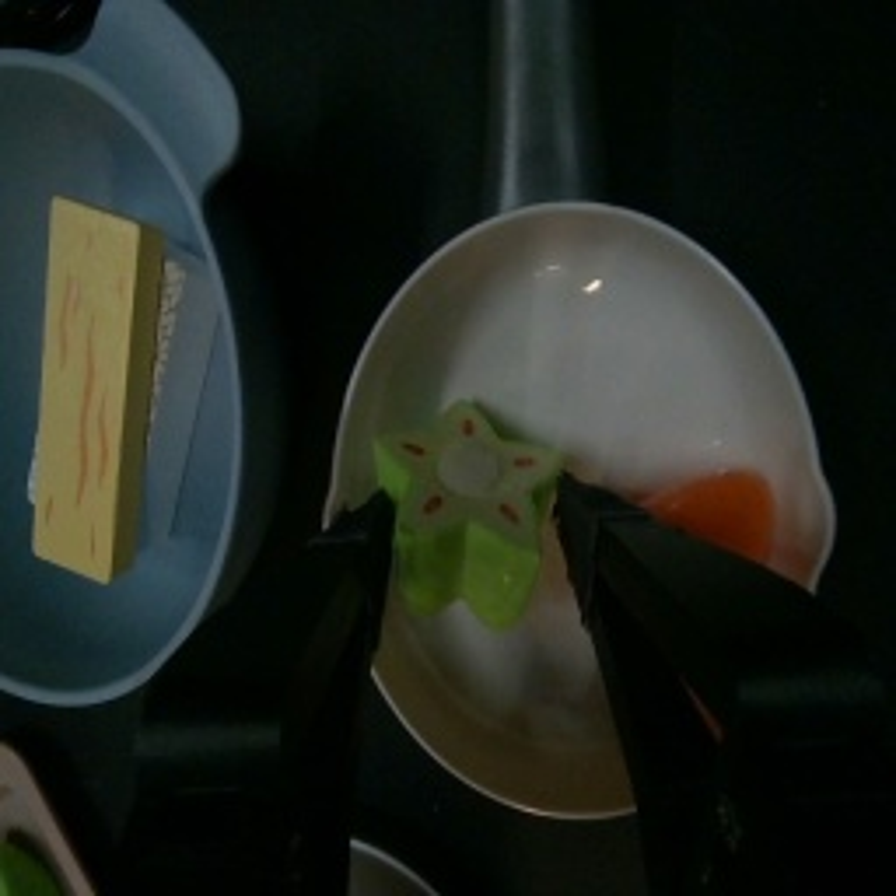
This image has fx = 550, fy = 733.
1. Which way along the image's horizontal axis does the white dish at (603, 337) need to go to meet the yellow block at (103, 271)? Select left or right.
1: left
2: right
1: left
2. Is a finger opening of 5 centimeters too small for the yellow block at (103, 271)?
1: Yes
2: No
2: No
